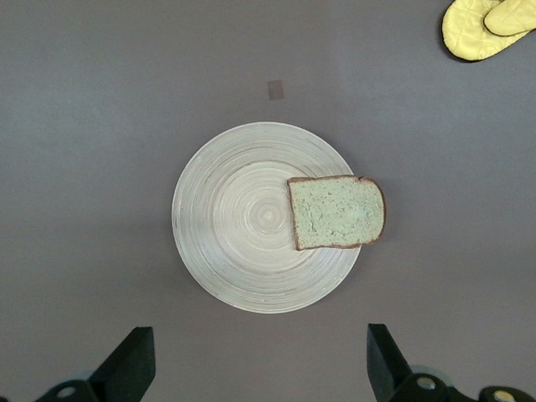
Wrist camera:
Input: The bread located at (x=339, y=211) stays put; if you carried the plate located at (x=231, y=215) there, would you move it right or left across the image?
Output: Right
Input: Would a finger opening of 300 mm be too small for the bread? Yes or no?
Output: No
